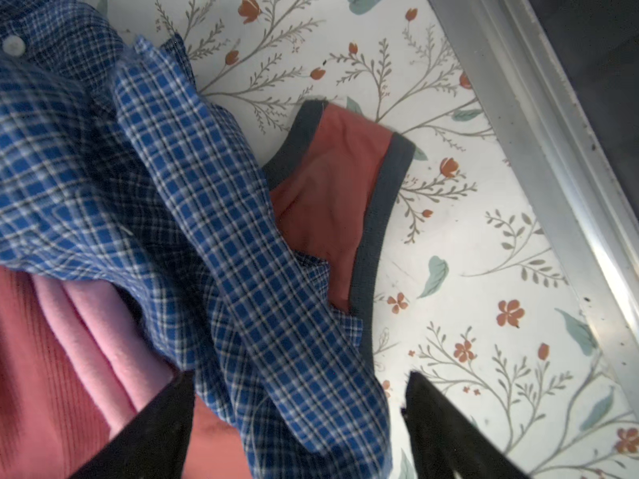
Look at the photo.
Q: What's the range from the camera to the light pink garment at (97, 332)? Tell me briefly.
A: About 10.6 cm.
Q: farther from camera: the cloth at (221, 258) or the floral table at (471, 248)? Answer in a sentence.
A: My answer is the floral table.
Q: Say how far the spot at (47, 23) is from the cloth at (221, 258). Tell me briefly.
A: Just about 18.8 cm.
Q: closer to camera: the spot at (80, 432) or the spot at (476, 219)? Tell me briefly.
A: Looks like the spot at (80, 432).
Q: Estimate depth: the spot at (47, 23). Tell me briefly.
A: 14.6 cm from the camera.
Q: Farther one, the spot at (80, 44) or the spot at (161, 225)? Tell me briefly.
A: The spot at (80, 44), I'd say.
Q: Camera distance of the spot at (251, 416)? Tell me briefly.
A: Roughly 10.1 cm from the viewpoint.
